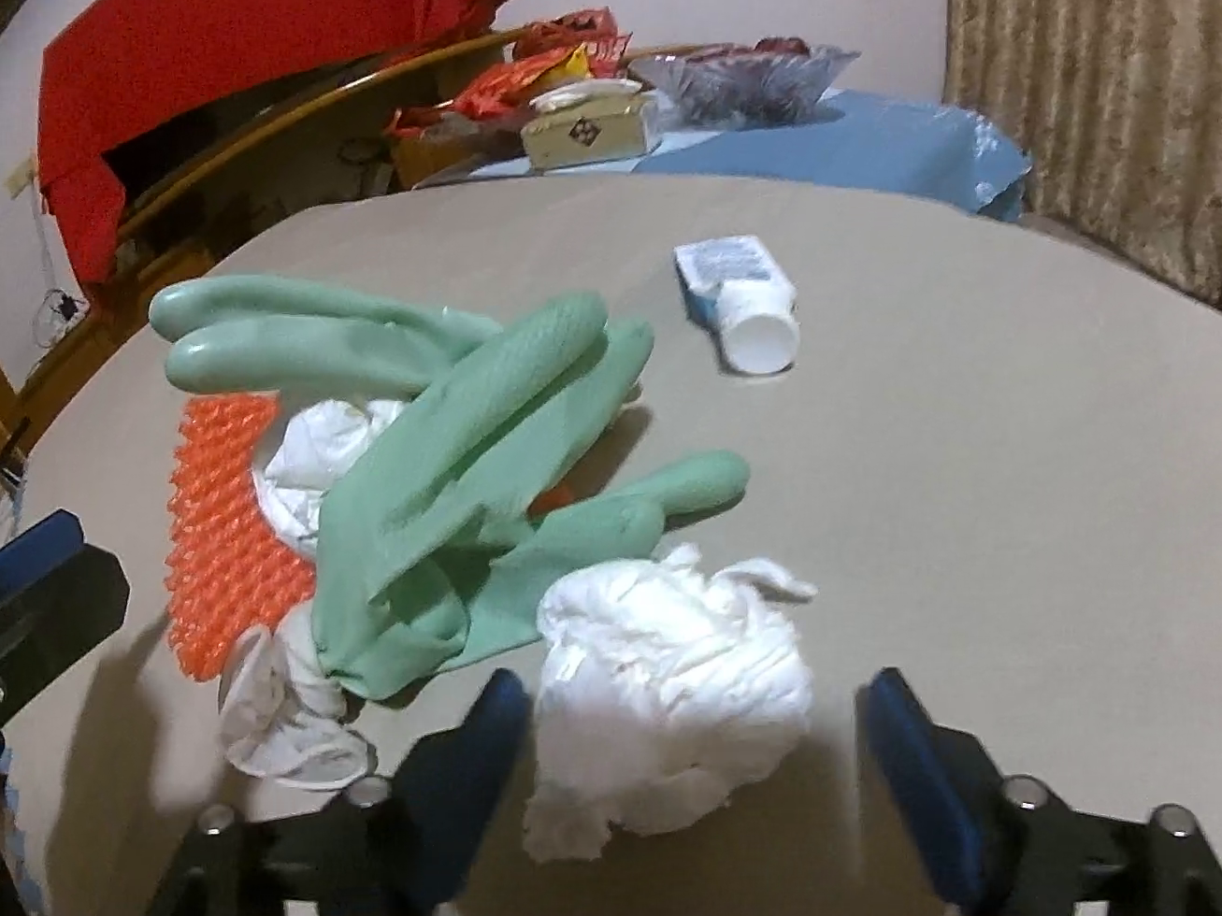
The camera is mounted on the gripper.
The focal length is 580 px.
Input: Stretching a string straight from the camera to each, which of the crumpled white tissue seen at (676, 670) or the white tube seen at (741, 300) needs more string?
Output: The white tube.
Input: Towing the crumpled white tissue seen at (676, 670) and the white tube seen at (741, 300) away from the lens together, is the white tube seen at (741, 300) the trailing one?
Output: No.
